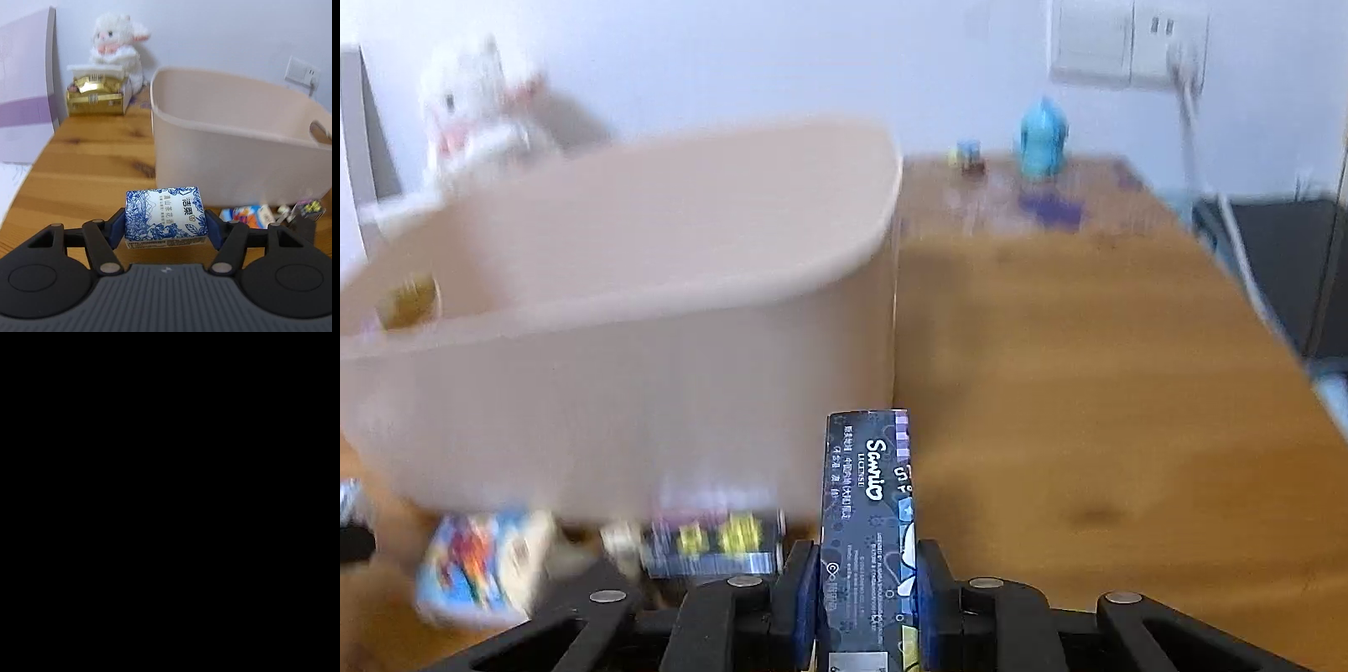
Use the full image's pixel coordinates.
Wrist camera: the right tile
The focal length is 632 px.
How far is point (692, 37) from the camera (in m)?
0.524
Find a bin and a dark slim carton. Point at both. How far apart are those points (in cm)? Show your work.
Bin: at (636, 328), depth ≈ 17.4 cm
Dark slim carton: at (867, 563), depth ≈ 12.3 cm
Offset in the image plane ≈ 8.7 cm
Depth offset = 17.4 - 12.3 = 5.1 cm
Distance = √(offset in the image plane² + depth offset²) = √(8.7² + 5.1²) = 10.1 cm
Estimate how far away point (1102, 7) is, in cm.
48.6
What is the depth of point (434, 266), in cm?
32.2
